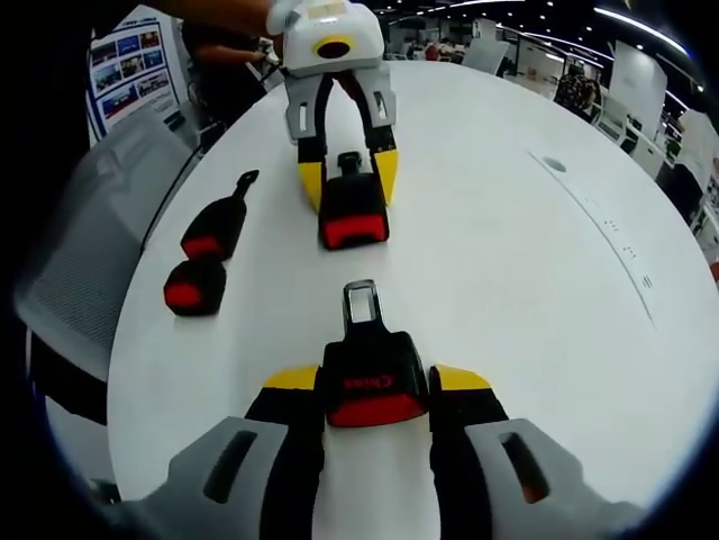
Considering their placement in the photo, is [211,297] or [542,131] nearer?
[211,297]

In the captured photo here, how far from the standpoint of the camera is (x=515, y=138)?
0.312 metres

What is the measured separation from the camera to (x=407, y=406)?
0.304ft

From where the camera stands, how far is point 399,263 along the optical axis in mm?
178

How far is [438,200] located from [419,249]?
6.6 cm

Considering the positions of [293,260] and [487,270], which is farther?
[293,260]

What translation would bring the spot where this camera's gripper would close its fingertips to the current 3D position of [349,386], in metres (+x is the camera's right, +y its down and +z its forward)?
(-0.012, -0.005, -0.028)

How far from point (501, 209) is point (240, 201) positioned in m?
0.268

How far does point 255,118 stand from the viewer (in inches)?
19.67

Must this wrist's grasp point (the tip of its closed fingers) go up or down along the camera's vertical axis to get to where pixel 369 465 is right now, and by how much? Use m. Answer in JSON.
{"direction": "down", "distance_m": 0.052}

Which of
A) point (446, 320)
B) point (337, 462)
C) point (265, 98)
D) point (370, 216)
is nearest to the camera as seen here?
point (337, 462)

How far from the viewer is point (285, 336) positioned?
15.0 centimetres

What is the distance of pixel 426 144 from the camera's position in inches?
11.52

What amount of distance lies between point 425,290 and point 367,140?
0.450 feet

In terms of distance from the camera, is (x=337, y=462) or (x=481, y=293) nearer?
(x=337, y=462)

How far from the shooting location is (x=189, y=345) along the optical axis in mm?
146

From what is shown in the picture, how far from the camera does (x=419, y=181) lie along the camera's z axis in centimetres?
23.9

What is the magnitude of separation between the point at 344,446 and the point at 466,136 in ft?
1.312

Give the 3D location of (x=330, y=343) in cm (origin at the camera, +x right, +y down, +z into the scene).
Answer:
(-1.9, 4.3, 12.0)

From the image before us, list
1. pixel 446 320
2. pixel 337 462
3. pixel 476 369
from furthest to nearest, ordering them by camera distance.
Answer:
pixel 446 320, pixel 476 369, pixel 337 462

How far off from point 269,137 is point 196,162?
0.578 feet

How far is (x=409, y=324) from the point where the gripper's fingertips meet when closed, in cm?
4.0

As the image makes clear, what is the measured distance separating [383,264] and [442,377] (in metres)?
0.101

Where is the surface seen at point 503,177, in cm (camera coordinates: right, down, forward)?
(16.6, -10.3, 24.0)

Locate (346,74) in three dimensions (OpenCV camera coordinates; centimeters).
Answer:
(-1.8, -17.2, 16.7)

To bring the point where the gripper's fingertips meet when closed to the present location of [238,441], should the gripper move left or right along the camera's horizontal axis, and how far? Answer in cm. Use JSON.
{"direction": "left", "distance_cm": 4.3}

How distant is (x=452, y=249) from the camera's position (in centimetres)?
18.2
